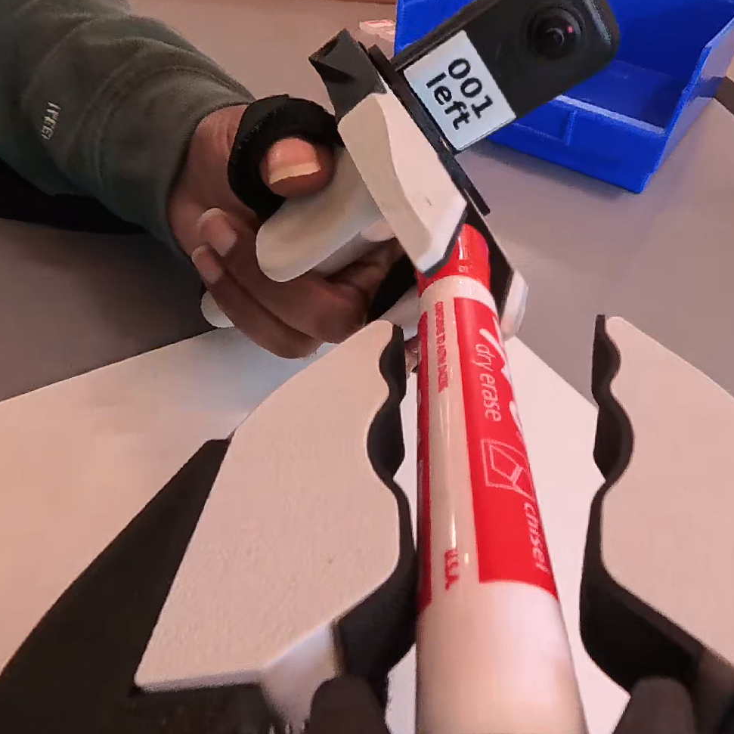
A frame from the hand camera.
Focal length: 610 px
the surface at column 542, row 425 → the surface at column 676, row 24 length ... 20 inches.
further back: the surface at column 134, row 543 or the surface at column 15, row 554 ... The surface at column 15, row 554.
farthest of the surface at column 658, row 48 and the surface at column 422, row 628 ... The surface at column 658, row 48.
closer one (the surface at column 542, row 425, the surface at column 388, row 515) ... The surface at column 388, row 515.
